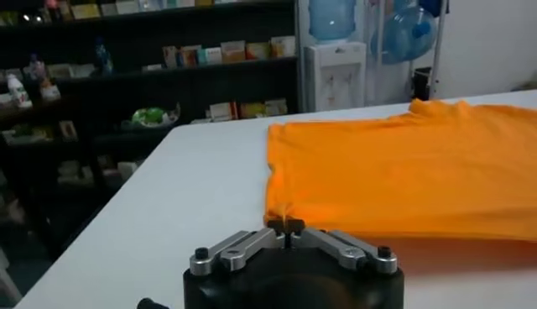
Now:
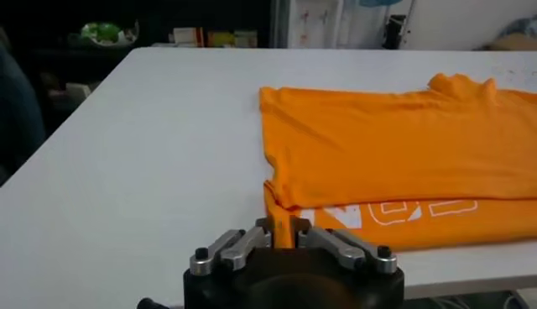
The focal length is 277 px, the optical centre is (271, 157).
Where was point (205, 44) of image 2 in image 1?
[239, 116]
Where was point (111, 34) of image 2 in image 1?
[156, 117]
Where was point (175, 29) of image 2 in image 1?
[211, 106]
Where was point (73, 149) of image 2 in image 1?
[113, 227]
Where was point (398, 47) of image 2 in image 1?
[428, 97]
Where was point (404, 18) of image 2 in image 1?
[429, 69]
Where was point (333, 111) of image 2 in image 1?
[370, 168]
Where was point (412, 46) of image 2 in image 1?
[442, 94]
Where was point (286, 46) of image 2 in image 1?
[314, 109]
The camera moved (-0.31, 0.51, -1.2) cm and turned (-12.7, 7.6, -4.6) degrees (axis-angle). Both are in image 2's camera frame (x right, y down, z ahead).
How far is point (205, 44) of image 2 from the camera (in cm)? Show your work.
Match in image 1: (239, 116)
Lens distortion: small
Corrected for the turn = (239, 116) rotated by (12.7, -7.6, 4.6) degrees = (204, 44)
Disparity in x = 204 - 205 = -1 px, too small to triangulate
Estimated depth: about 178.7 cm
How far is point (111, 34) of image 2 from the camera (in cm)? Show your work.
Match in image 1: (156, 117)
Lens distortion: small
Corrected for the turn = (156, 117) rotated by (12.7, -7.6, 4.6) degrees = (107, 33)
Disparity in x = 107 - 111 = -4 px, too small to triangulate
Estimated depth: about 153.4 cm
